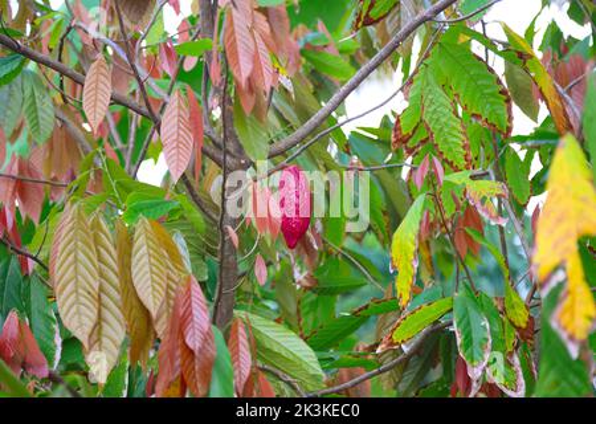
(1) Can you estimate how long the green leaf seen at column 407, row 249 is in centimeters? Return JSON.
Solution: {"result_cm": 21}
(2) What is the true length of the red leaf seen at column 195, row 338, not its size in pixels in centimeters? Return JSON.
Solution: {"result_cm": 19}
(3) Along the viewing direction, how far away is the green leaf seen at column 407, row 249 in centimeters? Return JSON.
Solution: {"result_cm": 238}
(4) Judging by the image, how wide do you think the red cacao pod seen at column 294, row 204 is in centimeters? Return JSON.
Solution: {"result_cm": 6}
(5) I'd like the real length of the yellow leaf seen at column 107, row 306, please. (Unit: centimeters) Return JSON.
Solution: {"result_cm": 28}
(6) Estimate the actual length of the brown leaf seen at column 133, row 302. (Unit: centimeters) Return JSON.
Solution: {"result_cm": 25}
